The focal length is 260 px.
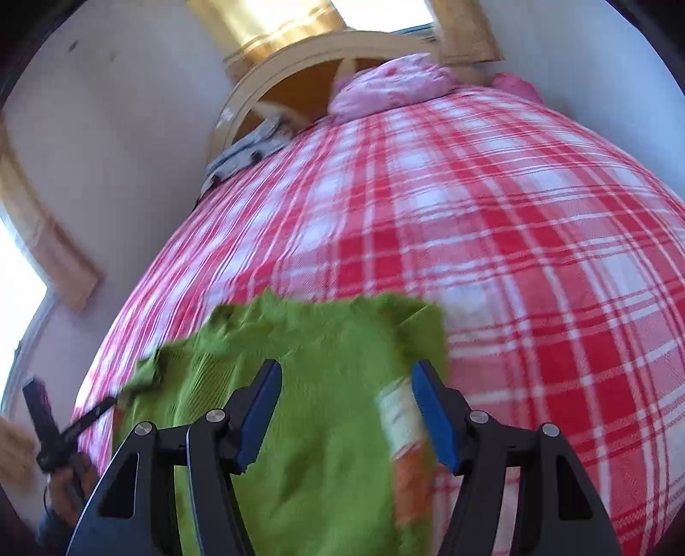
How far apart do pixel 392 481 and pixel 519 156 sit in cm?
42.9

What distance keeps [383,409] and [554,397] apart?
0.371 feet

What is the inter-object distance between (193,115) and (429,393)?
200.7cm

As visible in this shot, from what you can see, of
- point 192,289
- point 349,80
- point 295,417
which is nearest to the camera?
point 295,417

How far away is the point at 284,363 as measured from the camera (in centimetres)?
22.3

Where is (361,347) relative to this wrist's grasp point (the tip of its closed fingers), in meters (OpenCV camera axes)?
(0.012, 0.003, 0.066)

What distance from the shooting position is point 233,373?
23.5 cm

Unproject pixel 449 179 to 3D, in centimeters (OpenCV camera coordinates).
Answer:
(14.5, -16.0, 31.9)

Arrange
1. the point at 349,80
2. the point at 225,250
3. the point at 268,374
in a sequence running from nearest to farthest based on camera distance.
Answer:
the point at 268,374, the point at 225,250, the point at 349,80

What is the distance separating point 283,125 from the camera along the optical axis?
47.78 inches

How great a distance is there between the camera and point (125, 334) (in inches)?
19.95

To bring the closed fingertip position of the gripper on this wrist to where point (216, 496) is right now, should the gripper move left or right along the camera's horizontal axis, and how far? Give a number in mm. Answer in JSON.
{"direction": "left", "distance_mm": 31}

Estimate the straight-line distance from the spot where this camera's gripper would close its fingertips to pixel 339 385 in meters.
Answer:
0.06

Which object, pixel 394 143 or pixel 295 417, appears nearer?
pixel 295 417

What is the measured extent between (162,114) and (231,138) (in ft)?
2.19

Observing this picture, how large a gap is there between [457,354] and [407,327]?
4.2cm

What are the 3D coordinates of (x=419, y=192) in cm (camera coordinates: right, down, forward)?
(10.1, -13.7, 32.4)

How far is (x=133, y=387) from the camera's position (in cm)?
27.3

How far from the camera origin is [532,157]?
279 millimetres

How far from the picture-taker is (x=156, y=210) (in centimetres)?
157.5

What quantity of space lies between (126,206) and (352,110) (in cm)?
165.8

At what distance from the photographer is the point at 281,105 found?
3.956 feet

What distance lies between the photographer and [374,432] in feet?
0.48

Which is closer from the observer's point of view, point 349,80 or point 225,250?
point 225,250

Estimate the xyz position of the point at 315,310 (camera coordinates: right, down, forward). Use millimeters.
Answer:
(-27, 15, 247)

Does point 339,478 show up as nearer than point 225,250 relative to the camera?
Yes

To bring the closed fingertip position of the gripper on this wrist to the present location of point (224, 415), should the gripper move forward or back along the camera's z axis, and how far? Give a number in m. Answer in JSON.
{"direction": "back", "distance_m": 0.056}
